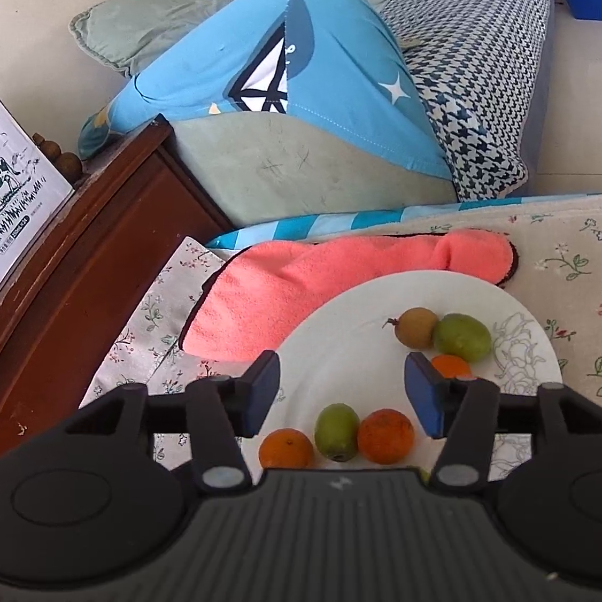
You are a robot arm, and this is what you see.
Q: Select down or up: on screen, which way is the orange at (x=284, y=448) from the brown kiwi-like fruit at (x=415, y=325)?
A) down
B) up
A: A) down
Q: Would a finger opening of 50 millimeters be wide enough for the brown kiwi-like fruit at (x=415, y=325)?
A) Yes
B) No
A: A) Yes
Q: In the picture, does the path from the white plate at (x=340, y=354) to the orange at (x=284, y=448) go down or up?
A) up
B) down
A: B) down
